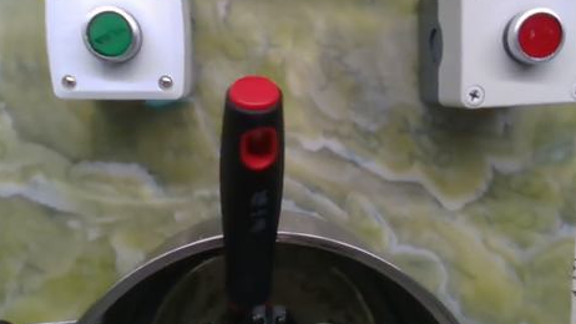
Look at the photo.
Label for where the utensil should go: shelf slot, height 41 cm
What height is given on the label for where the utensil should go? The label gives a height of 41 cm.
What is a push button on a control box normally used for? Switching something on or off.
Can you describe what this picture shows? A black and red handle stands in a round metal container on a green marbled surface, with a green button box and a red button box on either side.
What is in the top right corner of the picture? It is a pale box with a round red push button on it.
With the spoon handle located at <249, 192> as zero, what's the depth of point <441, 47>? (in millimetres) About 132mm further away.
